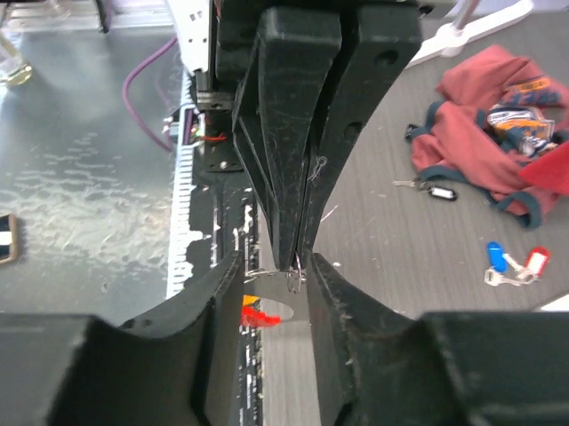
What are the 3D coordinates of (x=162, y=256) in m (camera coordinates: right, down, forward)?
(-0.178, 0.061, 0.529)

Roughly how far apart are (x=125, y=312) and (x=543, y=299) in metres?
0.601

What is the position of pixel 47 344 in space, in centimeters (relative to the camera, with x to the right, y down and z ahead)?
(-2.2, 1.2, 3.3)

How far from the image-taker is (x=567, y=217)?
54.3 cm

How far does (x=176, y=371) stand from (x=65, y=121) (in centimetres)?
70.9

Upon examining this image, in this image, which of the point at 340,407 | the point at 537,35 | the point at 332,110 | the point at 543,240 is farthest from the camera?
the point at 537,35

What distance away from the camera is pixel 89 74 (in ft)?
2.188

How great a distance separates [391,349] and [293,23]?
8.7 cm

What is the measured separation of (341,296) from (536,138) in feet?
1.934

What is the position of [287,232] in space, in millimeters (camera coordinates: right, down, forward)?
(4, 7, 161)

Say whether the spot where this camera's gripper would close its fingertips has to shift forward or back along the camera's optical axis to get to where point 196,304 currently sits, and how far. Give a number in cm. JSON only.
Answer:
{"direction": "back", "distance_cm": 6.2}

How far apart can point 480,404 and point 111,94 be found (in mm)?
743

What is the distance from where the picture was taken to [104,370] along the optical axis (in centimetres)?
4.0

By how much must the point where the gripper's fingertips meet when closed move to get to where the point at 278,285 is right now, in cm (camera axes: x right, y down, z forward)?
(0.2, 1.9, 3.9)

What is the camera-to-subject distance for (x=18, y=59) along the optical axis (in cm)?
63.3

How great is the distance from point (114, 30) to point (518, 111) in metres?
0.767

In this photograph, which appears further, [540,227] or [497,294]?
[540,227]

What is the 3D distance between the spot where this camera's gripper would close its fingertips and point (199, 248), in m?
0.403

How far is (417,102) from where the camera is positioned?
630 mm

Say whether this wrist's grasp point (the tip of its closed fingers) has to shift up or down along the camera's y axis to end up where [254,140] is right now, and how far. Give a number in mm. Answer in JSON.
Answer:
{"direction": "up", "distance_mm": 53}

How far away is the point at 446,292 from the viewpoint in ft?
1.654

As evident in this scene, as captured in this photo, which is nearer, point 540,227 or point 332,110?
point 332,110

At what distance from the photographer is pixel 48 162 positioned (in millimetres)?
594

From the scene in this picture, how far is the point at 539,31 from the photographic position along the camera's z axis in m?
0.688

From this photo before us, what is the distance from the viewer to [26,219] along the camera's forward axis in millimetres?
555

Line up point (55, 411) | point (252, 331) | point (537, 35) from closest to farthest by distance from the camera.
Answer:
point (55, 411)
point (252, 331)
point (537, 35)

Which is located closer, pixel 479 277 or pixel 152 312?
pixel 152 312
